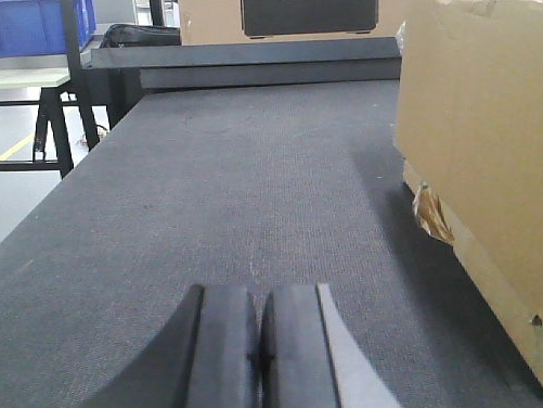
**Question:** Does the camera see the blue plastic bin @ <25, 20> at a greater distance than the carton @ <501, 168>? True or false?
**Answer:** true

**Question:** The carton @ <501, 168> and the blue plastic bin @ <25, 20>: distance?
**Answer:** ~128.5 cm

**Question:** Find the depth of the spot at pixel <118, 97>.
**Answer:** ~109.6 cm

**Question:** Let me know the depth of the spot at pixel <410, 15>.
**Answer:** ~47.8 cm

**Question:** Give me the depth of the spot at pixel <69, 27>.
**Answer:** ~127.0 cm

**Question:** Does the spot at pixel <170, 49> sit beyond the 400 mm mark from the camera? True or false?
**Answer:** true

